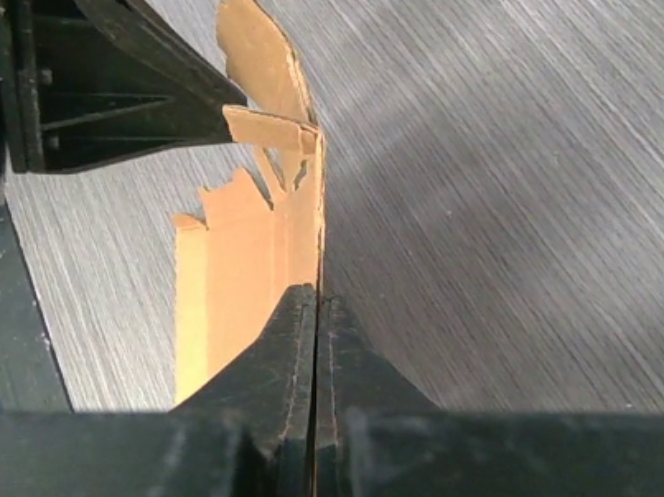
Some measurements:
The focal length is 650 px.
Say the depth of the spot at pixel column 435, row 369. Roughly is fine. 11 inches
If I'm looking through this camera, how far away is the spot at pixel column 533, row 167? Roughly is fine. 11 inches
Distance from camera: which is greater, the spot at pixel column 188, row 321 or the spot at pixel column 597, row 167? the spot at pixel column 188, row 321
